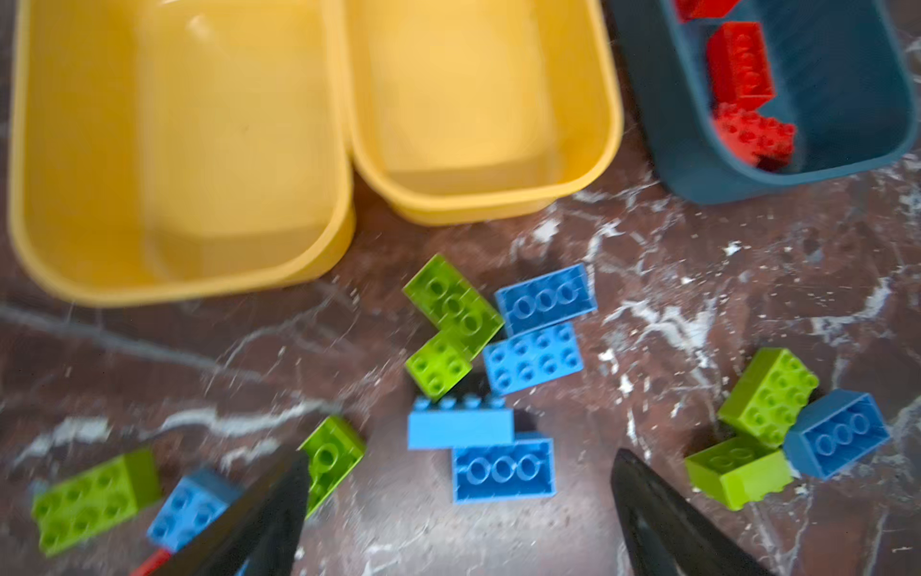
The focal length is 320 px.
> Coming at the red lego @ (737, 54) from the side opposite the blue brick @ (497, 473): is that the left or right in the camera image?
Right
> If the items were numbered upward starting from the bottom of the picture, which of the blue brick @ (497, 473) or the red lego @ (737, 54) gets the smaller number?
The blue brick
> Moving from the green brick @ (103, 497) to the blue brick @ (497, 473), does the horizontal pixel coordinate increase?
Yes
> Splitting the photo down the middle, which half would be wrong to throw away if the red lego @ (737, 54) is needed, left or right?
Right
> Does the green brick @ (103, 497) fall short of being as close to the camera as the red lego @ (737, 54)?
No
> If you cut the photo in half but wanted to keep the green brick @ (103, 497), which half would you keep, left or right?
Left
